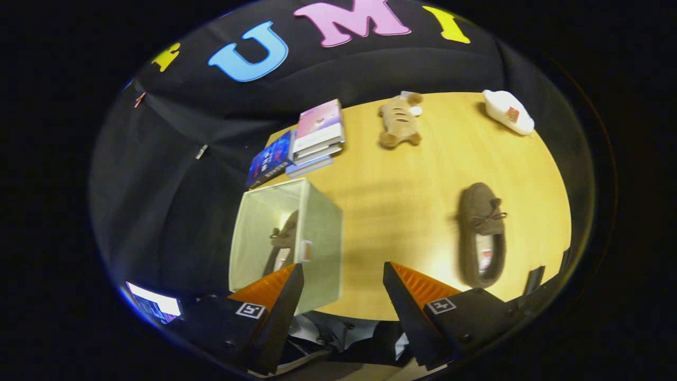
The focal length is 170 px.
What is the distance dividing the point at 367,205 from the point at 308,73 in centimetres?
65.2

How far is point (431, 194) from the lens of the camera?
36.3cm

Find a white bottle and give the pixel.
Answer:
[508, 111]

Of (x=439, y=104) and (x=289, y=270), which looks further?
(x=439, y=104)

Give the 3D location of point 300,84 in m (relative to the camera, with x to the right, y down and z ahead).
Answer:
(-0.192, -0.565, 0.588)

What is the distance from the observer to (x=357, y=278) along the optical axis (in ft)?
1.172

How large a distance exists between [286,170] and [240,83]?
57.6 centimetres

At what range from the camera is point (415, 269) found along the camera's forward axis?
1.017 feet

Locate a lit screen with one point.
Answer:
(153, 304)

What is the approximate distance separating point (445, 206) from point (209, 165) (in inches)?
45.65

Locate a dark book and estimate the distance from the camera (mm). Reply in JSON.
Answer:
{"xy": [270, 158], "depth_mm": 600}

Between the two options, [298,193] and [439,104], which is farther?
[439,104]

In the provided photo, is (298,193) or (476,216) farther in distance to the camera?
(298,193)

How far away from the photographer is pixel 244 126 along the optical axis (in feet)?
2.720

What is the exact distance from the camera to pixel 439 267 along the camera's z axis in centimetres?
28.4

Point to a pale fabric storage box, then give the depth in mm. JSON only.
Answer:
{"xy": [317, 238], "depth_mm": 309}

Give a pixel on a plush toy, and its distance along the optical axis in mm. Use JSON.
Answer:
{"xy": [400, 121], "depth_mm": 415}

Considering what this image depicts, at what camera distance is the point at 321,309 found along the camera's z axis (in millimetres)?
355

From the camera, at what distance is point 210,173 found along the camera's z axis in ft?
2.630

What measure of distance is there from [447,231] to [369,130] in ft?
1.416

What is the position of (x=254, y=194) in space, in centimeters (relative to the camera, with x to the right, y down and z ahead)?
(-22.2, -0.6, 39.0)

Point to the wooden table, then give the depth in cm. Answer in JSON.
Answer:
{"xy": [412, 211], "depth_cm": 36.7}

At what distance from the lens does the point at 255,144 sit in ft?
3.278
